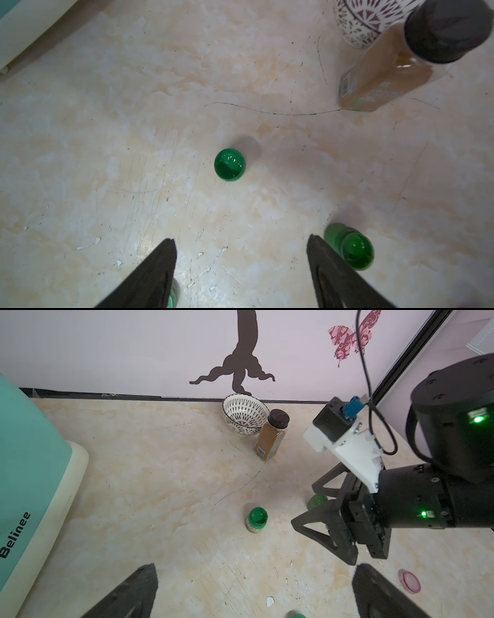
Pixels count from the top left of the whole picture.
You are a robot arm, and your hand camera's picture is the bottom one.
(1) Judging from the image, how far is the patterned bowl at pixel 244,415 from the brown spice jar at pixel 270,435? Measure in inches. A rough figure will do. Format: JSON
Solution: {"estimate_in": 5}
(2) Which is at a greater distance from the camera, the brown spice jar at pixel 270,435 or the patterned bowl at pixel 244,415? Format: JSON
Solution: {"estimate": "patterned bowl"}
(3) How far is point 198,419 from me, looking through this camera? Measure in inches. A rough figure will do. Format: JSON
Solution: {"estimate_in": 20}
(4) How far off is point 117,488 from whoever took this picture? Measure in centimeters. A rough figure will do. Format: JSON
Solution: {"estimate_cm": 35}
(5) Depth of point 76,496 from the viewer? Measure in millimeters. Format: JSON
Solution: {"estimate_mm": 329}
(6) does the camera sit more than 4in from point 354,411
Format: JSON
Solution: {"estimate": true}
